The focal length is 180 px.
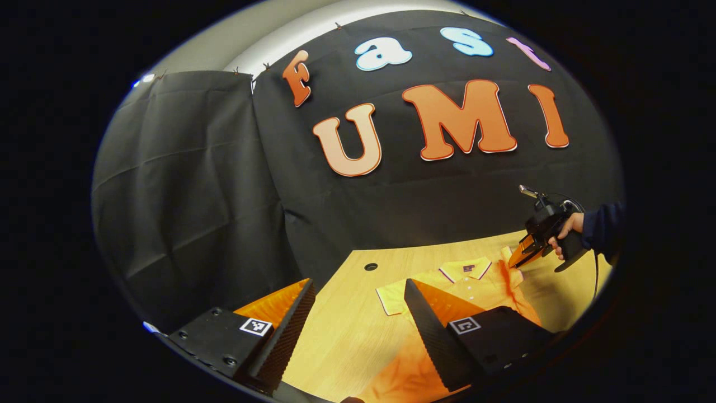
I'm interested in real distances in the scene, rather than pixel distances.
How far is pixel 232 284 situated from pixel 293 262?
14.08 inches

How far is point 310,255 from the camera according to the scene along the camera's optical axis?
868 millimetres

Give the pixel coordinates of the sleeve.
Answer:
(511, 273)

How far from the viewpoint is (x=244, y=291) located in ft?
1.990

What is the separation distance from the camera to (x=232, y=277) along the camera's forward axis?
0.590 m

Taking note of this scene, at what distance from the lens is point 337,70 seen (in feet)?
1.973

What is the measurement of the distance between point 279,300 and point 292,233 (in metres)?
0.804

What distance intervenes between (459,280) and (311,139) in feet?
2.928

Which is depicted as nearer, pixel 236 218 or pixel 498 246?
pixel 498 246

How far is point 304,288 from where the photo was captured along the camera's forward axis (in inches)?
5.18

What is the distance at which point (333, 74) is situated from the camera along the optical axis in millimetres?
614

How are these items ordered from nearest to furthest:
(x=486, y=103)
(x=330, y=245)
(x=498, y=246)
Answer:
(x=486, y=103), (x=498, y=246), (x=330, y=245)

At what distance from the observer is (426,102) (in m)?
0.532

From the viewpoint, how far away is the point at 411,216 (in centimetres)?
74.3

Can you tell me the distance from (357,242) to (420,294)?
77.8 centimetres

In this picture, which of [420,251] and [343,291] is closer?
[343,291]

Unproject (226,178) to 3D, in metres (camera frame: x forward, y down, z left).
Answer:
(0.663, -0.142, 0.608)

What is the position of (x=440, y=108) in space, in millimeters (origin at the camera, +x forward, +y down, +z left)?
(523, -406, -308)
